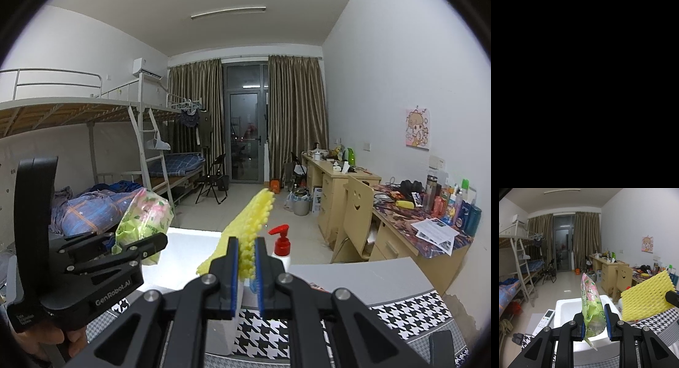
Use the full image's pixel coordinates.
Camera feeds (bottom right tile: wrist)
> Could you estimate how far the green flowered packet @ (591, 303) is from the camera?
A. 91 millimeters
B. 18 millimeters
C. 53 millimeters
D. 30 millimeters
A
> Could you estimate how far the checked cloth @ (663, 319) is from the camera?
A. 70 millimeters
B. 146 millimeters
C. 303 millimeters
C
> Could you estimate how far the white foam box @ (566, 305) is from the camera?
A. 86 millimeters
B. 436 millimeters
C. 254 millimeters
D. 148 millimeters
C
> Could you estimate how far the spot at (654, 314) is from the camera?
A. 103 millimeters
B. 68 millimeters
A
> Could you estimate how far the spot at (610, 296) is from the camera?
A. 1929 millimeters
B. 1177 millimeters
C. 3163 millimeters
A
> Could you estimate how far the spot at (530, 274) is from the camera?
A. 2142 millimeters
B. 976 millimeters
A
